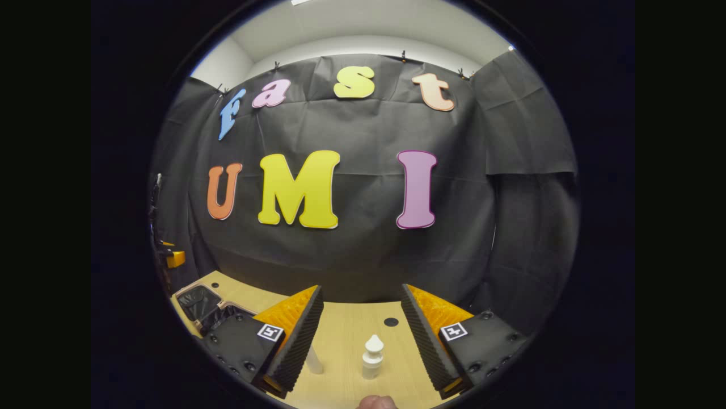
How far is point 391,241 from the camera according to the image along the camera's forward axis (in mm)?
723

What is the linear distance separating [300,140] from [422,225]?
62.7 centimetres

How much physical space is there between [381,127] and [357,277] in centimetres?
70.5

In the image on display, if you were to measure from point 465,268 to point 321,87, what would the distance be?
1169mm

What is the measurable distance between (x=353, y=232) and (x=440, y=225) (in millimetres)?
360

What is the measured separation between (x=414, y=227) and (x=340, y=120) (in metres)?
0.576

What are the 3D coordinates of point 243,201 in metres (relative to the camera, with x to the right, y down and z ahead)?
(-0.531, -0.103, 0.712)

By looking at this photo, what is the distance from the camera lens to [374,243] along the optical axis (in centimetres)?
72.1

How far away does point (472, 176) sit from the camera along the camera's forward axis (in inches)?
27.93

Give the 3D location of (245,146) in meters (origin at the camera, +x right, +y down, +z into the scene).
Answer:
(-0.547, -0.401, 0.683)

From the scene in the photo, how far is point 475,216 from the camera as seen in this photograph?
0.735 meters

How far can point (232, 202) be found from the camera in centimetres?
71.6

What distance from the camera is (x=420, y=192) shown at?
2.258ft

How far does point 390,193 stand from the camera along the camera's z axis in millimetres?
689

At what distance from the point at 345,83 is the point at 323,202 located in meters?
0.642

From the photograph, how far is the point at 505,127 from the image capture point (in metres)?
0.571

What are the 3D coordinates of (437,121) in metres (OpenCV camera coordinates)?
(0.325, -0.488, 0.653)

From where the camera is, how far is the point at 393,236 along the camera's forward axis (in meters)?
0.720
